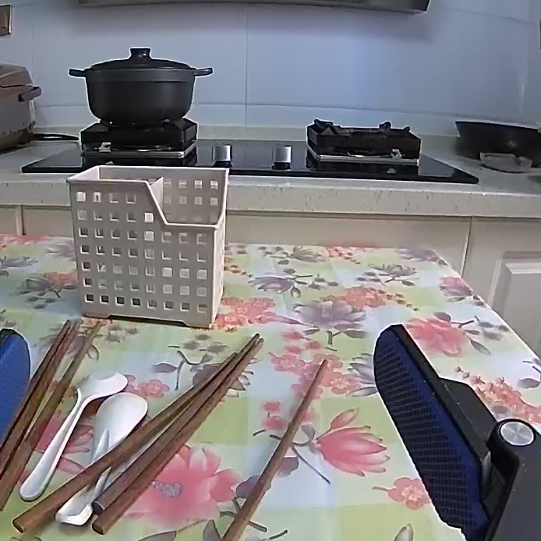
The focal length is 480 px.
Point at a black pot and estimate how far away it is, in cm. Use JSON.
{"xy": [141, 87], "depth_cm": 91.3}
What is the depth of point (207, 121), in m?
1.288
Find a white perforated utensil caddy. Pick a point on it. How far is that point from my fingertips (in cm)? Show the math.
Where the fingertips would meet: at (206, 340), depth ≈ 12.9 cm
White perforated utensil caddy: at (150, 228), depth ≈ 45.6 cm
Forward = object depth − fingertip depth = 45.6 − 12.9 = 32.7 cm
Right of the fingertips ≈ -5.1 cm
Down from the fingertips ≈ -1.6 cm
Distance = √(forward² + right² + down²) = √(32.7² + (-5.1)² + (-1.6)²) = 33.1 cm
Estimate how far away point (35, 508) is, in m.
0.228
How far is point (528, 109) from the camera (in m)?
1.173
